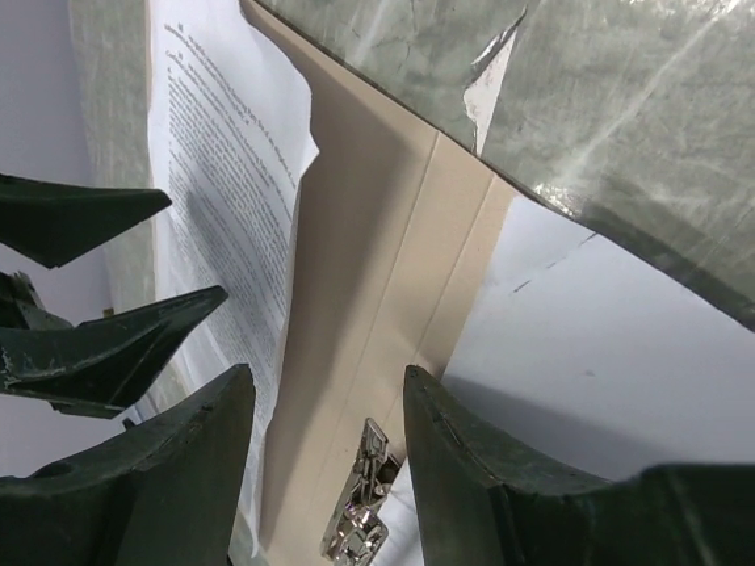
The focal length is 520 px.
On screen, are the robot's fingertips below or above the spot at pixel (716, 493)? In the frame, the robot's fingertips are above the spot at pixel (716, 493).
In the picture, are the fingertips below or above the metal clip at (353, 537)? The fingertips appear above the metal clip at (353, 537) in the picture.
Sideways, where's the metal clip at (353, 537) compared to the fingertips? The arm's lateral step to align the jaws with the metal clip at (353, 537) is 0.3 inches right.
